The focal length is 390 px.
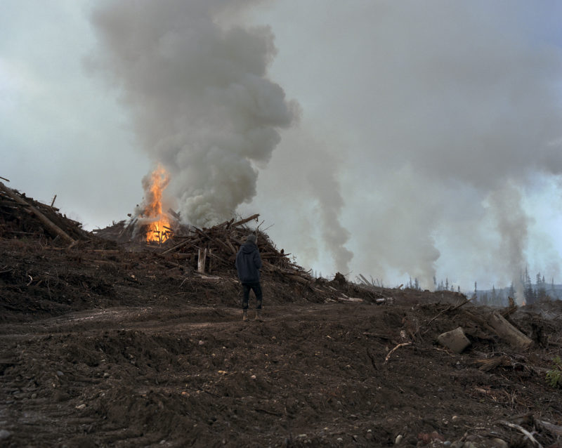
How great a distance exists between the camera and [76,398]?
14.3ft

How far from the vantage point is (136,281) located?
44.0 feet

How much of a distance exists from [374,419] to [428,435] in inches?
33.4

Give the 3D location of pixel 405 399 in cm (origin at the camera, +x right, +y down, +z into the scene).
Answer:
(183, 258, 577)

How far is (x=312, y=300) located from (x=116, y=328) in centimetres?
1084

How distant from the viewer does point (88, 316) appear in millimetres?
9453

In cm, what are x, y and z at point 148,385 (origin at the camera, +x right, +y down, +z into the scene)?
(-166, 203, 494)

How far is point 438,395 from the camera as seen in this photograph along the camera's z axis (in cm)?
636

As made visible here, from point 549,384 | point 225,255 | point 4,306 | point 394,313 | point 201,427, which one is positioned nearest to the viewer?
point 201,427

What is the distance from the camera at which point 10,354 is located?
528 cm

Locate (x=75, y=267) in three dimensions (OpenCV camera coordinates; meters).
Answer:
(-6.74, 1.42, 12.93)

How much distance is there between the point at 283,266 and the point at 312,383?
1421 cm

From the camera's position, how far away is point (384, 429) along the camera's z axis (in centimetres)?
430

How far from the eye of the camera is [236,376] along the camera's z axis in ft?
17.6

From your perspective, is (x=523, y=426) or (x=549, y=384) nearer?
(x=523, y=426)

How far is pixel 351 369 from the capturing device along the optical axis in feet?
22.3

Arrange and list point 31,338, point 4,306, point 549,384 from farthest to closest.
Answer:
point 4,306 → point 549,384 → point 31,338

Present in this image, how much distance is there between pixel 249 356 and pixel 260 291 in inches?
136

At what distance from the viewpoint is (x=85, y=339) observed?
5.98 meters

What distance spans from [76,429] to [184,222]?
31.0m

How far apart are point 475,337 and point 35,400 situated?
9.10 metres

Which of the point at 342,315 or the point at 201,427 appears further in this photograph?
the point at 342,315

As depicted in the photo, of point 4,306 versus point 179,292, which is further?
point 179,292
